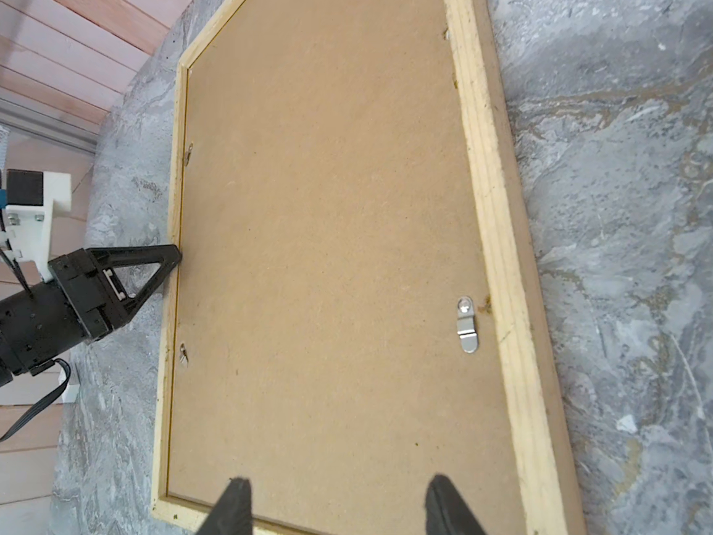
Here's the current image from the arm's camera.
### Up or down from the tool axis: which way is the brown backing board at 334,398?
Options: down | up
down

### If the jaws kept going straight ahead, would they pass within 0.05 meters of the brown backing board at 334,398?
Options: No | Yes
No

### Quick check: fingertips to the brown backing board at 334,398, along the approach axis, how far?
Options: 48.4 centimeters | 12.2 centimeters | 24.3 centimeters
12.2 centimeters

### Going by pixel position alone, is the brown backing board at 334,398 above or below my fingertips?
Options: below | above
above

